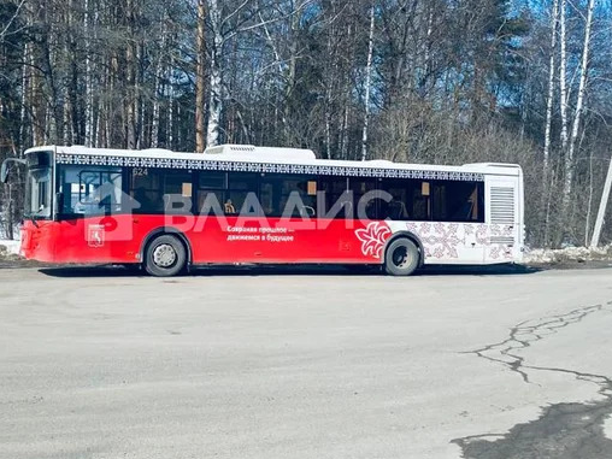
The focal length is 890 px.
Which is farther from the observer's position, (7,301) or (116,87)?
(116,87)

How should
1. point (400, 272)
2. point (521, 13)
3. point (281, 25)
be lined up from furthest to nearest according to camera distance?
point (521, 13)
point (281, 25)
point (400, 272)

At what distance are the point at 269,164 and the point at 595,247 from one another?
50.4 ft

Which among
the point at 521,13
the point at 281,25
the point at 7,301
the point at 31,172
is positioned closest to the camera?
the point at 7,301

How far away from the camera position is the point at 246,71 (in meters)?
30.9

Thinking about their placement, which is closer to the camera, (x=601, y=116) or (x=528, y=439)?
(x=528, y=439)

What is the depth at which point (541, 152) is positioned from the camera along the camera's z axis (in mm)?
38388

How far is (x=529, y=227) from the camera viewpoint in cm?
3402

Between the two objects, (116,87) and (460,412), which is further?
(116,87)

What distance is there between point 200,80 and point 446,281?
9693mm

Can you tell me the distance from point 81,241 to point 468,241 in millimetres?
9816

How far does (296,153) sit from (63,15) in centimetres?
1386

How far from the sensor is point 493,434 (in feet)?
23.8

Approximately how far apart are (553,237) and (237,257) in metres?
18.3

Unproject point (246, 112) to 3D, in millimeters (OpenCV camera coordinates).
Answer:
(-2133, -4161, 31670)

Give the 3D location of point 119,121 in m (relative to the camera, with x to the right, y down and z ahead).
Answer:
(-6.88, -4.01, 32.55)

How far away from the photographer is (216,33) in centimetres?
2488

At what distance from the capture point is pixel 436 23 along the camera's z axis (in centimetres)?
3560

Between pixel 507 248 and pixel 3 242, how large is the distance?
1305cm

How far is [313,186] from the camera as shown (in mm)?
20683

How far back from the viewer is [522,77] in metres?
44.8

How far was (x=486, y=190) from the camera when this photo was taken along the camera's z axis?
22.7 m

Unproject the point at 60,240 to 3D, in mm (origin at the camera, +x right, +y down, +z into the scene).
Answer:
(-5011, 223, 17943)
